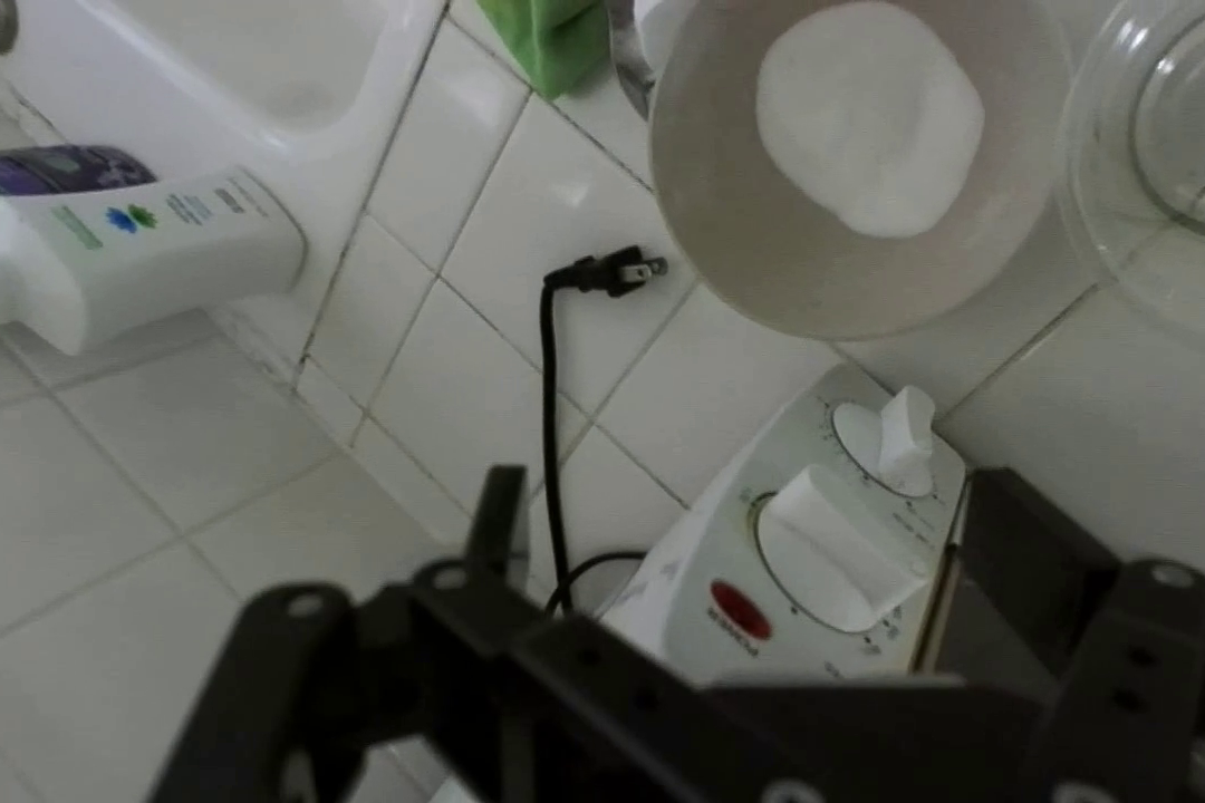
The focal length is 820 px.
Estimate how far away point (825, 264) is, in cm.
29.5
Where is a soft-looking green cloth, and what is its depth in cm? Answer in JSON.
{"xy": [565, 40], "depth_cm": 32.4}
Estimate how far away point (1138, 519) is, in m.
0.301
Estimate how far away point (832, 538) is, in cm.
20.2
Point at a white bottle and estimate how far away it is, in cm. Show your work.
Pixel: (98, 260)
Edge pixels: (80, 193), (98, 342)
Apparent size = sqrt((98 - 80)^2 + (342 - 193)^2) = 150 px
Physical size ≈ 7.3 cm
Depth = focal length * physical size / apparent size = 820 * 7.3 / 150 = 39.9 cm
